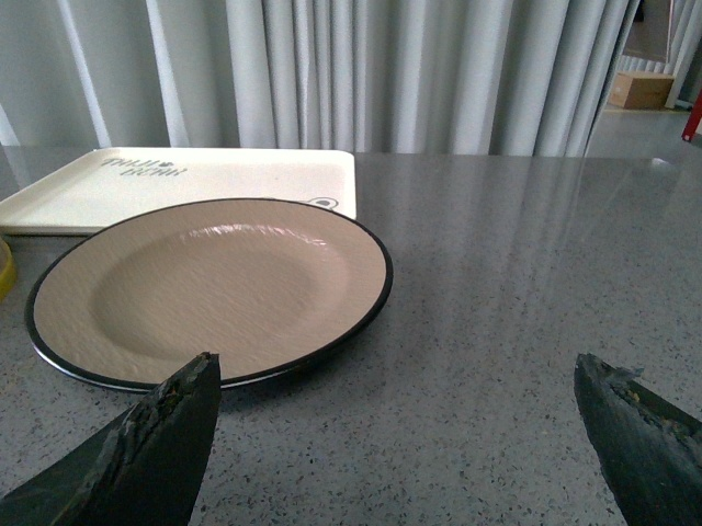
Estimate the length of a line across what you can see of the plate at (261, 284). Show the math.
True span ≈ 21.1 cm
Opposite edges: (29, 301), (389, 287)
Apparent span = √((389 - 29)² + (301 - 287)²) = 360 px
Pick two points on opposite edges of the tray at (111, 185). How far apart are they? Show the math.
True span ≈ 40.1 cm
Opposite edges: (10, 196), (353, 176)
Apparent span = √((353 - 10)² + (196 - 176)²) = 344 px
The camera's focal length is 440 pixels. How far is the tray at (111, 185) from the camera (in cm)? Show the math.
Distance from the camera = focal length × true span / apparent span = 440 × 40.1 / 344 = 51.3 cm
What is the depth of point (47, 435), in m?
0.23
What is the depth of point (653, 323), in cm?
32.6
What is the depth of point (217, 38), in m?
0.64
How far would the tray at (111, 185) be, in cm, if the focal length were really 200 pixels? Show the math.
Distance from the camera = focal length × true span / apparent span = 200 × 40.1 / 344 = 23.3 cm
